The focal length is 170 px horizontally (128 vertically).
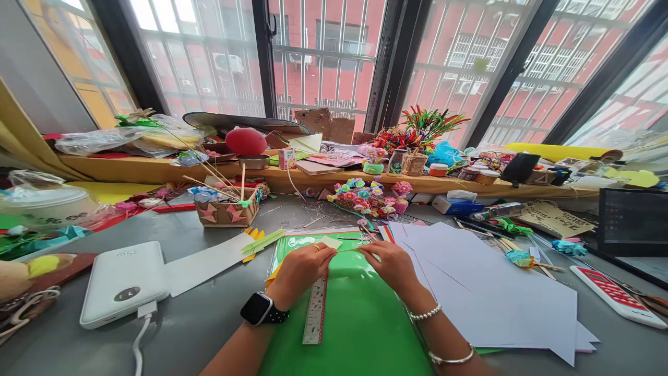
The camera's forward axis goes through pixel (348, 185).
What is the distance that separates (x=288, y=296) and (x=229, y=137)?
56.1cm

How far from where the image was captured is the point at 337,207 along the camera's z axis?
1.854 ft

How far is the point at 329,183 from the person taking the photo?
57.5 centimetres

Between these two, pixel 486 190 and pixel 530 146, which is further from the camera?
pixel 530 146

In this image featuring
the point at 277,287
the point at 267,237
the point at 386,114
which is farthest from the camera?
the point at 386,114

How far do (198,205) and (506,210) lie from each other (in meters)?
1.032

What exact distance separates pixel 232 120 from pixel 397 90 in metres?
0.922

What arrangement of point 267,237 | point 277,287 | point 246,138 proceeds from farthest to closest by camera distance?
point 246,138 → point 267,237 → point 277,287

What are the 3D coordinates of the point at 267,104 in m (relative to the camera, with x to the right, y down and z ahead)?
(-0.479, -0.640, 0.980)

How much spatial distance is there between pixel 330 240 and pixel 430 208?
0.468 m

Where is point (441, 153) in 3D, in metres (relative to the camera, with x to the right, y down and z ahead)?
(0.422, -0.192, 0.746)

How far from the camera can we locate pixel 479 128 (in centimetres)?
111.1

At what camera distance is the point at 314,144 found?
2.865 ft

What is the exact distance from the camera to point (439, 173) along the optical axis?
0.642 meters

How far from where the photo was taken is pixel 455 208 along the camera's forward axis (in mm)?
600

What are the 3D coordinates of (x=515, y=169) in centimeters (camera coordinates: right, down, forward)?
(68.0, -8.7, 67.3)

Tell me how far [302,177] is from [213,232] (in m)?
0.300

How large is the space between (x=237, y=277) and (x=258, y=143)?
478 millimetres

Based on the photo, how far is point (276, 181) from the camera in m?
0.604

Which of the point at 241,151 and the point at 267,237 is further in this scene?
the point at 241,151

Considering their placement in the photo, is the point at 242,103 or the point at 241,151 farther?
the point at 242,103

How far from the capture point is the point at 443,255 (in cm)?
39.0

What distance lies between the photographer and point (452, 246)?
423 mm
